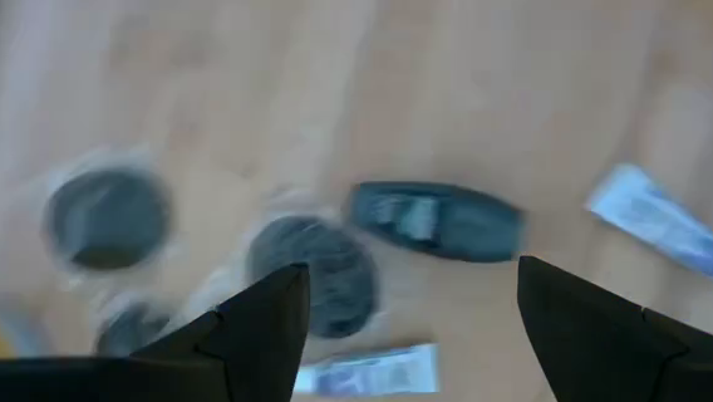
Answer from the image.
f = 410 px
Seen from the camera, the dark oval bottle at (436, 221) lies at a depth of 239 mm.
Seen from the camera, pixel (44, 277) lies at a depth of 327 mm.
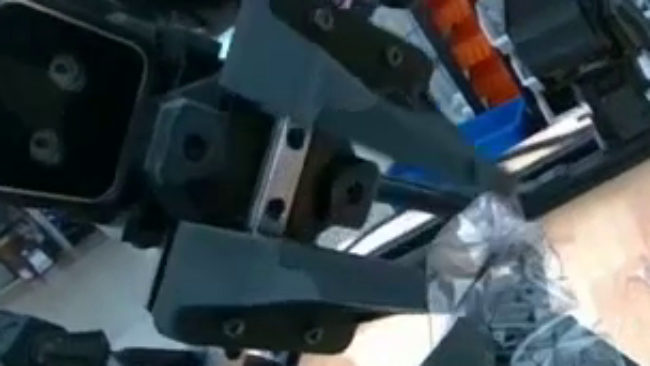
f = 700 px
Seen from the camera, pixel (319, 197) lies at a depth of 201 mm.
Seen from the camera, pixel (591, 163) lies at a depth of 556 mm.
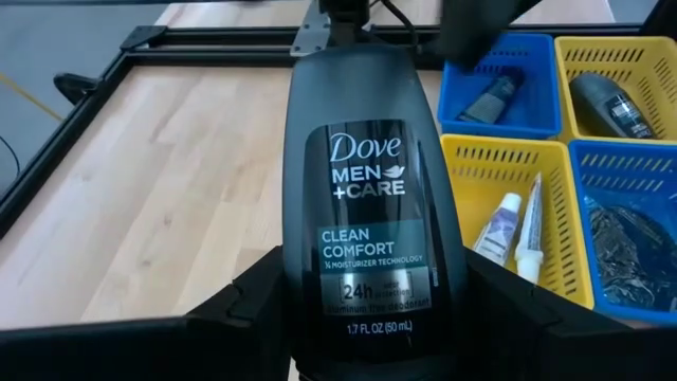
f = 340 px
Seen from the camera, the bins at (497, 201) lies at a depth of 344 mm.
Seen from the camera, the dark oval bottle at (364, 181) lies at a depth of 73 mm.
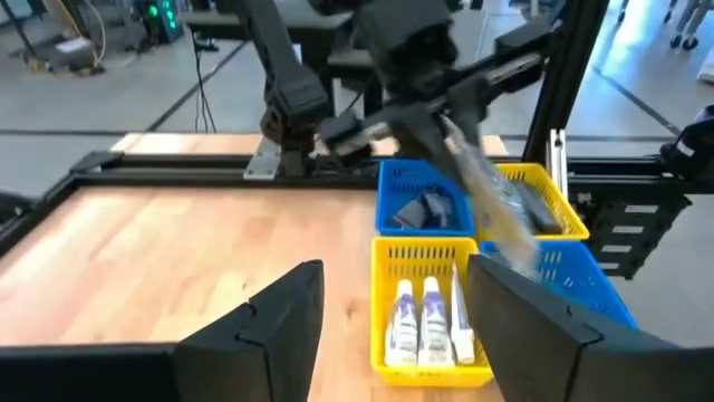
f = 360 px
Seen from the camera, the packet at (490, 207) lies at a depth of 242 mm.
Seen from the camera, pixel (501, 305) lies at a depth of 84 mm.
